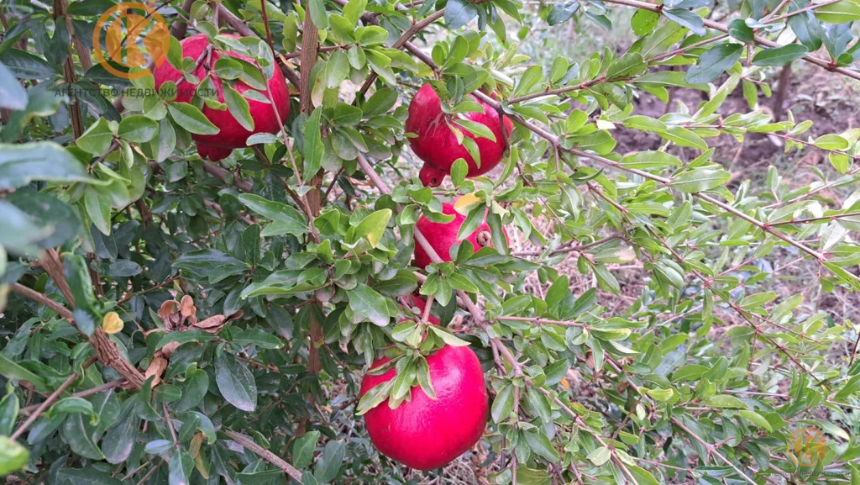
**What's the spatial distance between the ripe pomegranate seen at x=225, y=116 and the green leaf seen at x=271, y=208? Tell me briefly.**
~7 centimeters

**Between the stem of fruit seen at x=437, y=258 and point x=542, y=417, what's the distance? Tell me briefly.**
Best guess: 14 centimeters.

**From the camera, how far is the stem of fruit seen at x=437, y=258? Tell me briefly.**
Roughly 56 centimeters.

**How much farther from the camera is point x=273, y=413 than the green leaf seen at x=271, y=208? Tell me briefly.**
Around 21 centimeters, I think.

